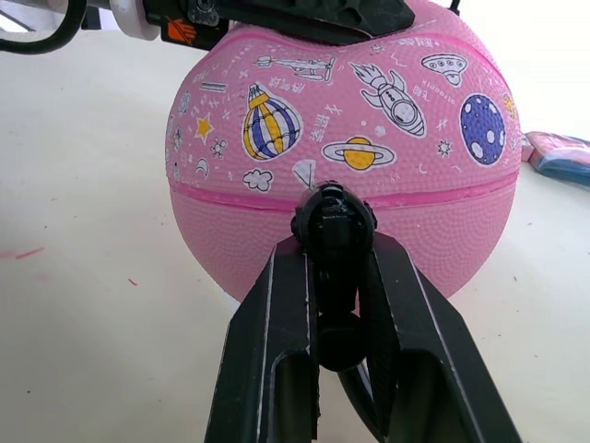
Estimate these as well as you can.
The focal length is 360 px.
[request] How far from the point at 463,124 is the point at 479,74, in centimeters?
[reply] 2.3 centimeters.
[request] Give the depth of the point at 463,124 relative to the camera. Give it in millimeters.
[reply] 115 millimeters.
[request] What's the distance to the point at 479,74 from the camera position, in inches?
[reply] 4.8 inches.
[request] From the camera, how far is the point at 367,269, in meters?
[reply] 0.078 meters.
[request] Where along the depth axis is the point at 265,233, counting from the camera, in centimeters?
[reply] 11.3 centimeters.
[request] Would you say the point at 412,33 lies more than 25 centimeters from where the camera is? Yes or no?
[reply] No.
